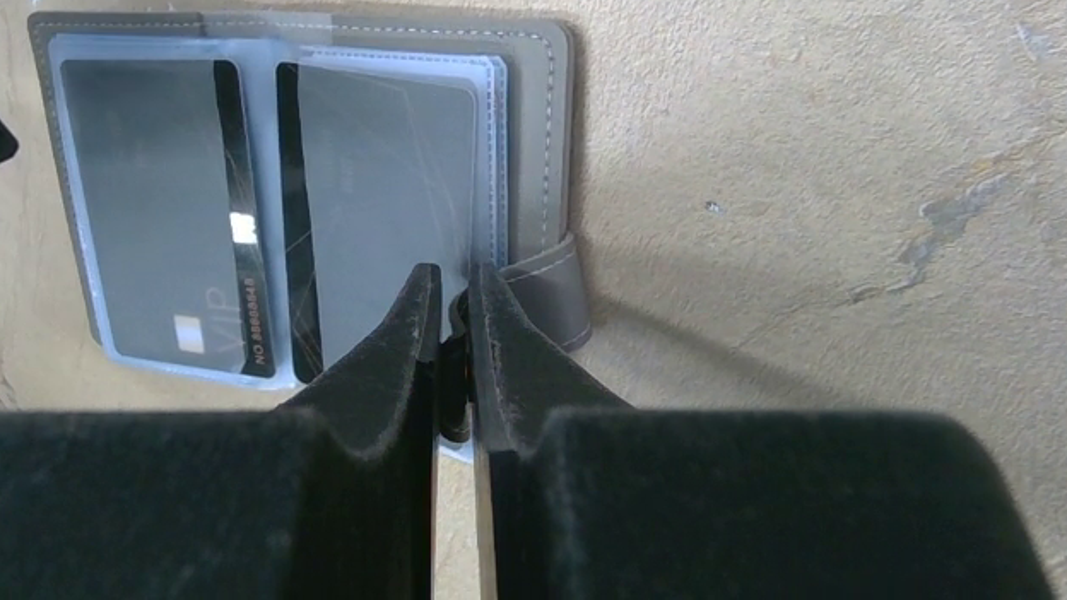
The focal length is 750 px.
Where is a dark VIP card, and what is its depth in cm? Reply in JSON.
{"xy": [159, 168], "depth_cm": 19.0}
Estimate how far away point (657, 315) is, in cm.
14.7
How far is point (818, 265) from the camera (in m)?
0.127
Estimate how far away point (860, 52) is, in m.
0.115
